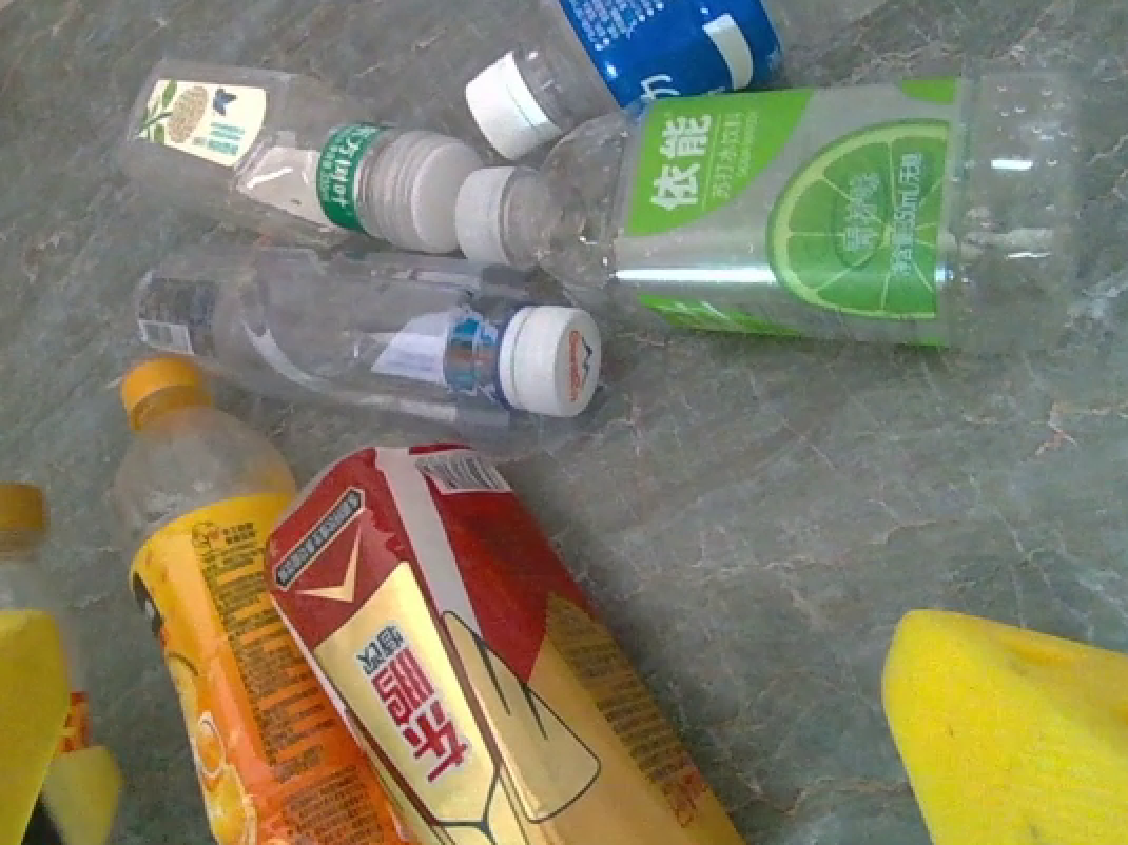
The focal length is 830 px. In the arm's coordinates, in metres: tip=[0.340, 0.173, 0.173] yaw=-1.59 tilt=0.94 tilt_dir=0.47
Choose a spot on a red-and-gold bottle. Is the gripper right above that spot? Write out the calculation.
Red-and-gold bottle: pixel (464, 681)
Where the gripper would land: (792, 635)
Offset right in the image ~ -0.061 m
Offset up in the image ~ -0.009 m
Image right, in the arm's axes = (cos(yaw), sin(yaw)) = (cos(-1.59), sin(-1.59)) = (-0.019, -1.000)
Image up, in the arm's axes = (-sin(yaw), cos(yaw)) = (1.000, -0.019)
Move = offset right * image right + offset up * image up = -0.061 * (-0.019, -1.000) + (-0.009) * (1.000, -0.019) = (-0.008, 0.061) m
New position = tip + move = (0.340, 0.173) + (-0.008, 0.061) = (0.332, 0.234) m
Distance to move = sqrt((-0.008)**2 + 0.061**2) = 0.062 m
Lined up (within 0.02 m)? 0.062 >= 0.02, so no
